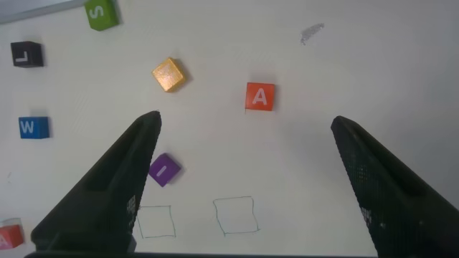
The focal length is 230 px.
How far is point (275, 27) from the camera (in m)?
0.26
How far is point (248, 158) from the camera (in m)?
0.28
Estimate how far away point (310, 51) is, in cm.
25.9
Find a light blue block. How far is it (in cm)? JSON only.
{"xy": [34, 125], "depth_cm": 30.6}
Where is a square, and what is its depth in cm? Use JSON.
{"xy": [168, 74], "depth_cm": 26.9}
